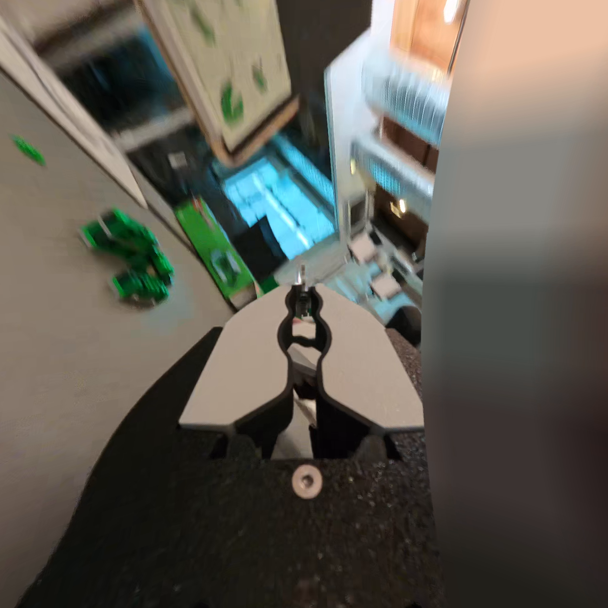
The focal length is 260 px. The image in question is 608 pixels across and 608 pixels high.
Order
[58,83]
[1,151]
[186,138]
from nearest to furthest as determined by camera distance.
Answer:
[1,151] < [58,83] < [186,138]

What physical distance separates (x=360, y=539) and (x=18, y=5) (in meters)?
4.075

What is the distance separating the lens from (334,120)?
116.04 inches

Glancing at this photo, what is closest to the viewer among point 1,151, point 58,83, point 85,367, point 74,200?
point 85,367

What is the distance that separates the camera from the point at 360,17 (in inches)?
20.24

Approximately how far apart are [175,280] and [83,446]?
26.4 centimetres

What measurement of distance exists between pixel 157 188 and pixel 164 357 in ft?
10.405

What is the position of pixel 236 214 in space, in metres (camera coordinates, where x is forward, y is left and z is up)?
(4.177, 1.102, 1.465)

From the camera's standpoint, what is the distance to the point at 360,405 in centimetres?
6.8

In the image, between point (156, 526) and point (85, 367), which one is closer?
point (156, 526)

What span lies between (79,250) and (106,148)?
335 millimetres

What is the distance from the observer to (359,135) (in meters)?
3.259

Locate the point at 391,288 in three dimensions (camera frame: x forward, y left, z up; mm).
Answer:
(2384, -821, 144)

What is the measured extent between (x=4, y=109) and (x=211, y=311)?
276 millimetres

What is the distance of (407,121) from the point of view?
8.276ft

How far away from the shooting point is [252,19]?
373 mm

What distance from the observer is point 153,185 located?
2.647 meters

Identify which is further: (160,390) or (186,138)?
(186,138)

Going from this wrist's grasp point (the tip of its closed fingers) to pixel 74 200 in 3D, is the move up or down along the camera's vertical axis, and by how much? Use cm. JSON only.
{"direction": "up", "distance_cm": 7.9}

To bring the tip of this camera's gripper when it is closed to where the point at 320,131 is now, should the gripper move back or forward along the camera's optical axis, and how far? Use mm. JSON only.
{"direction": "forward", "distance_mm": 4240}

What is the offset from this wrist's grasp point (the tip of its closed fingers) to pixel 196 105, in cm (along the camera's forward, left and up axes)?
(23.7, 16.2, 28.7)

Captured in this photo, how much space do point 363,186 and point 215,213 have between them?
233.6 cm

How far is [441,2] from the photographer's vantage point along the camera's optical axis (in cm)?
230.3

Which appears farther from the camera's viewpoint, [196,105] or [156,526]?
[196,105]

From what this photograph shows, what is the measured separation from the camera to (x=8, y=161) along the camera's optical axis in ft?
0.544

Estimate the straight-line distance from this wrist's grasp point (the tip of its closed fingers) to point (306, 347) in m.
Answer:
0.134

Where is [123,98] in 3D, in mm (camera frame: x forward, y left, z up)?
(2959, 2095, 2382)
